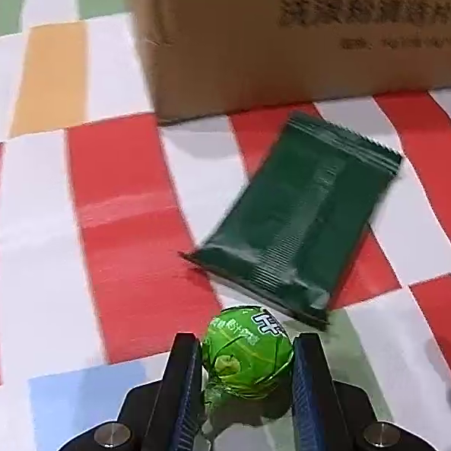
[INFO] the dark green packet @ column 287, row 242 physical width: 5 cm.
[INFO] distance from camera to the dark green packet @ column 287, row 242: 16 cm.
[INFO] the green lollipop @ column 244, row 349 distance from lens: 11 cm.
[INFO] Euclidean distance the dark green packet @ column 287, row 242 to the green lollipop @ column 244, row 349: 5 cm.
